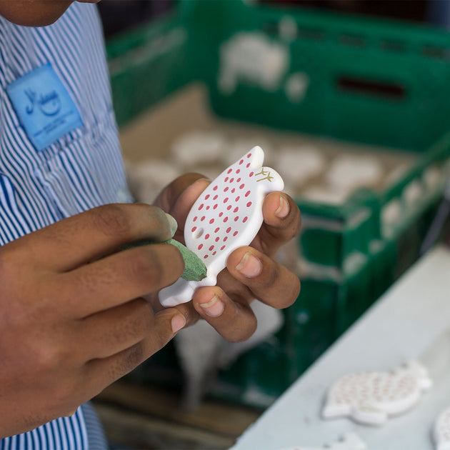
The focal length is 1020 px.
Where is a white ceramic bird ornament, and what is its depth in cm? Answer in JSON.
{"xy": [225, 219], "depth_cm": 52.4}
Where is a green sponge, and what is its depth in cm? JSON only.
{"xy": [188, 257], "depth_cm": 49.2}
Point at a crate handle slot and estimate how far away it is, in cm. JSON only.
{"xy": [371, 87], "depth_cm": 160.3}
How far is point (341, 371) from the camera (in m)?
0.605
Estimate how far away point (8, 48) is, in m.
0.565
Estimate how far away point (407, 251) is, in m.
0.905
